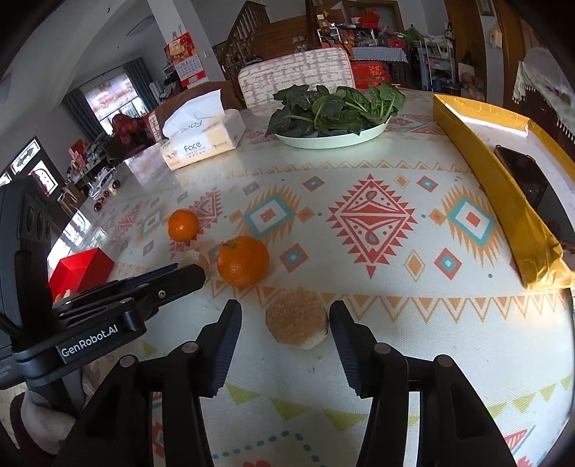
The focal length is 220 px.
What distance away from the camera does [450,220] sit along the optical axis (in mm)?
139

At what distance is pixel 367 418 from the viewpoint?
8.3 cm

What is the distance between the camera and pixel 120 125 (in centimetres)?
232.8

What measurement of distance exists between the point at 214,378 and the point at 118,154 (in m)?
3.900

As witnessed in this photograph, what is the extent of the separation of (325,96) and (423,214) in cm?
19.1

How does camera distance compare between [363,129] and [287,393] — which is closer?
[287,393]

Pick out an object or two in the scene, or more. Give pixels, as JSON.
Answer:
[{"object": "gold box lid", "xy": [492, 168]}, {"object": "dark phone", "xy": [532, 186]}, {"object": "red box", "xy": [81, 265]}]

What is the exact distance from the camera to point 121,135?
96.12 inches

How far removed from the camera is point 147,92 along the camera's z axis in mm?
4481

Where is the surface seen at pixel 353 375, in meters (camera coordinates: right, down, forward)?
(0.026, 0.048, 0.070)

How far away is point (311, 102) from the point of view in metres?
0.237

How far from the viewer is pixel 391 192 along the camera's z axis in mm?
175

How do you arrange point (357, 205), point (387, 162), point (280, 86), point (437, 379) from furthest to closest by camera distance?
point (280, 86), point (387, 162), point (357, 205), point (437, 379)

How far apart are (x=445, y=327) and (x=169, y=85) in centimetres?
325.2

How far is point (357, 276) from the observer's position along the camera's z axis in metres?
0.138

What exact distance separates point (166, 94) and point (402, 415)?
329.9cm

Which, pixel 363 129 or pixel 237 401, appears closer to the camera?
pixel 237 401

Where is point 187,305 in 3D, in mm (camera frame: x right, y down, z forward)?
(-78, 46, 162)
